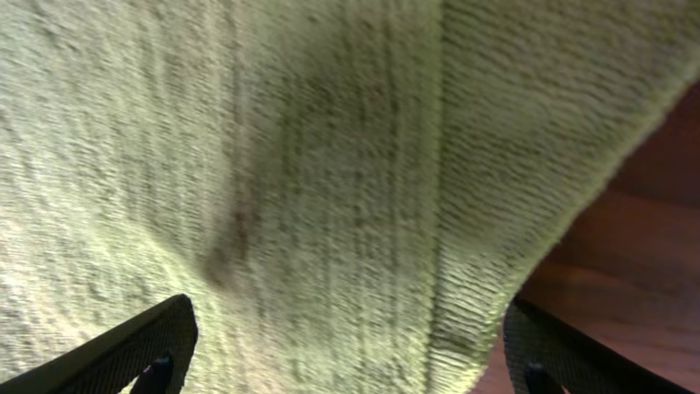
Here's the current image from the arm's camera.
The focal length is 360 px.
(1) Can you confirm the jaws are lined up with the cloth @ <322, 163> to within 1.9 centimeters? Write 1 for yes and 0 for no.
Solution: 0
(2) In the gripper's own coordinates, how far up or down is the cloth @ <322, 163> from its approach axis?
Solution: up 4.1 centimeters
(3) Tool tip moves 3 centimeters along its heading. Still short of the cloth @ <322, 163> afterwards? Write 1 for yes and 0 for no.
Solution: 0
